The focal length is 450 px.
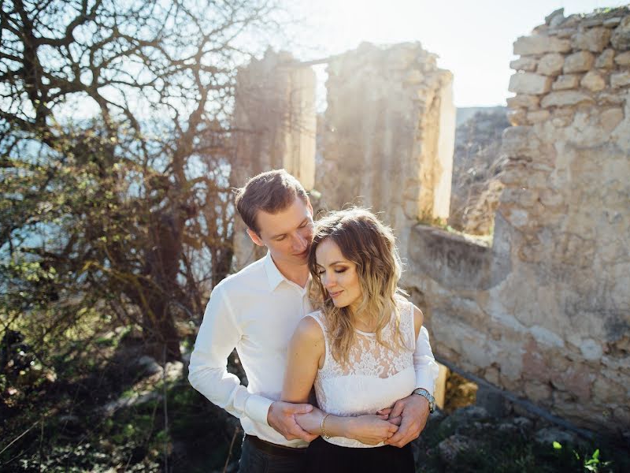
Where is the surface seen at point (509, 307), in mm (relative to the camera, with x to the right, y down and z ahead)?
(1704, 618, 3943)

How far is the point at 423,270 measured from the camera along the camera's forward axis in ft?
15.5

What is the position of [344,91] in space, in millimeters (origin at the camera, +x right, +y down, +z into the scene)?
(363, -1773, 5535)

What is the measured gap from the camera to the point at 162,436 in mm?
4498

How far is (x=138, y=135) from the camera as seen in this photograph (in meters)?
5.04

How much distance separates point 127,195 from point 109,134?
2.21 ft

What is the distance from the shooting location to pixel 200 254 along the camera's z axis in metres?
6.24

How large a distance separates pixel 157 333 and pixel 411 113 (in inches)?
146

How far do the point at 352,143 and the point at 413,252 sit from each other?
1.58 meters

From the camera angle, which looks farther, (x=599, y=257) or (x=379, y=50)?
(x=379, y=50)

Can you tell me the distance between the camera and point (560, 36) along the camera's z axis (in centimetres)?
357

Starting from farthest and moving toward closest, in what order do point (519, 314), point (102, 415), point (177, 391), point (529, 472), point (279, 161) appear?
point (279, 161), point (177, 391), point (102, 415), point (519, 314), point (529, 472)

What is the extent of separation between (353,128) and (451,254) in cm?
202

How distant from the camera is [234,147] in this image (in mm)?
6431

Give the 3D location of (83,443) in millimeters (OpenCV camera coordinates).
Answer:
(-2131, 1908, 4253)

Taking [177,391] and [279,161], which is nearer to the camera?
[177,391]

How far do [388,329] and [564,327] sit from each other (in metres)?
2.46

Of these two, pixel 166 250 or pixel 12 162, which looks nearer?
pixel 12 162

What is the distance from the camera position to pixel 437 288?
4.59 m

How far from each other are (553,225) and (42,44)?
16.4 feet

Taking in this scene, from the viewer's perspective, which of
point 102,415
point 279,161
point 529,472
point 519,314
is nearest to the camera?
point 529,472

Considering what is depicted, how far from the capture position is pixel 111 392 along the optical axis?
197 inches

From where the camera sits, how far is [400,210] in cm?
504
